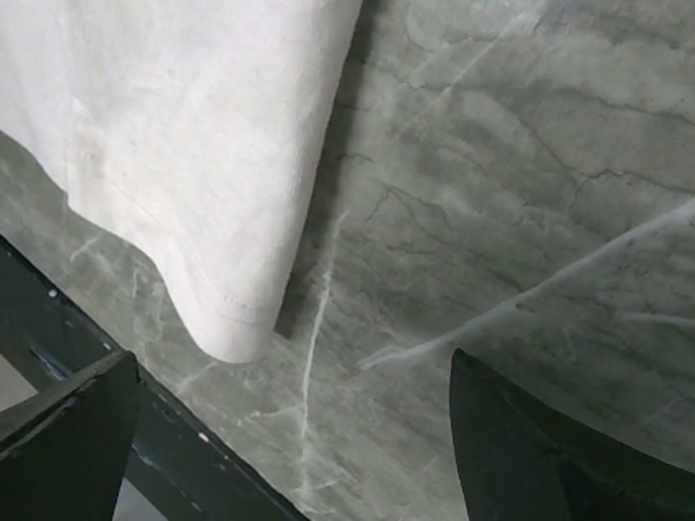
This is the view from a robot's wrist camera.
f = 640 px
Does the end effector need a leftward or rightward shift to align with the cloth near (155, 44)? Looks like left.
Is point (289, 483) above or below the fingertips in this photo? In the photo, point (289, 483) is below the fingertips.
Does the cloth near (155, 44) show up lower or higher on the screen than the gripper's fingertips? The cloth near (155, 44) is higher in the image.
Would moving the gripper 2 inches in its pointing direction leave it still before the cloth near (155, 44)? yes
